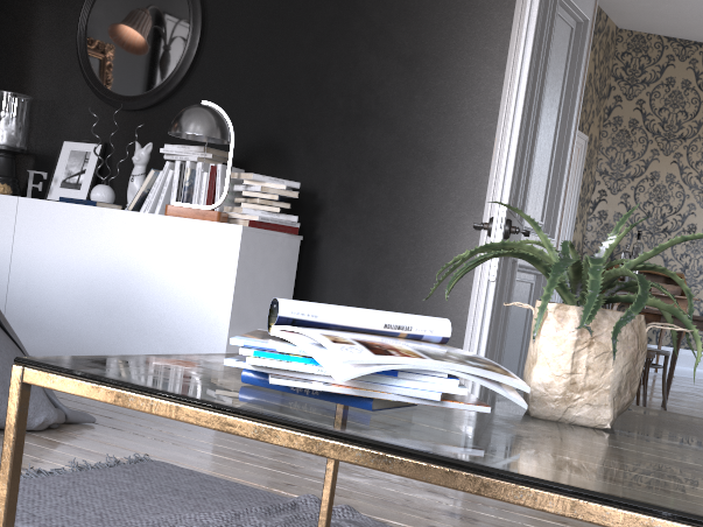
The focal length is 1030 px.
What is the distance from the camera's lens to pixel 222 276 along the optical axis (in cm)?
493

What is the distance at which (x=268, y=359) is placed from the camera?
1.47 metres

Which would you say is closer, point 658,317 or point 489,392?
point 489,392

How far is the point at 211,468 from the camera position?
3.57 m

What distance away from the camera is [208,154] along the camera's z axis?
5.42 metres

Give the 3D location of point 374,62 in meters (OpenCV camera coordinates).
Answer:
(0.12, -1.02, 5.38)

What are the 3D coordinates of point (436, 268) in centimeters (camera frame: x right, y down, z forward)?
(42, 3, 514)

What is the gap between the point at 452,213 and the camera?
5118 mm

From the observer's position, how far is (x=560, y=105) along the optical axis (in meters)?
5.44

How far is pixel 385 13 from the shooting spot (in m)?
5.37

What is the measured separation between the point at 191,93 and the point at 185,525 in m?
3.66

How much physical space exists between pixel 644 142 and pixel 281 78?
776 cm

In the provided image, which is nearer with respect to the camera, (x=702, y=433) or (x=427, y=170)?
(x=702, y=433)

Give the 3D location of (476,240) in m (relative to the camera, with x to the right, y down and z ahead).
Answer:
(0.60, -0.11, 5.06)

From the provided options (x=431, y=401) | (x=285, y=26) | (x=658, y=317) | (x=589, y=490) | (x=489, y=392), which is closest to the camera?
(x=589, y=490)

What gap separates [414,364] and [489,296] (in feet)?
8.29

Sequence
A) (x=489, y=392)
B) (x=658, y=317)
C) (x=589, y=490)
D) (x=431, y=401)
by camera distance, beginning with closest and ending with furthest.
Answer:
(x=589, y=490), (x=431, y=401), (x=489, y=392), (x=658, y=317)

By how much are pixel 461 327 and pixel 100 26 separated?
2.89 m

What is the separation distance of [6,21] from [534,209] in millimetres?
3603

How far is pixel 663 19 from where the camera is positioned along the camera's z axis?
11692 millimetres

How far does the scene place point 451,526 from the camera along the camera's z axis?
3237 mm

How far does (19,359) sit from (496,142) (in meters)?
3.75
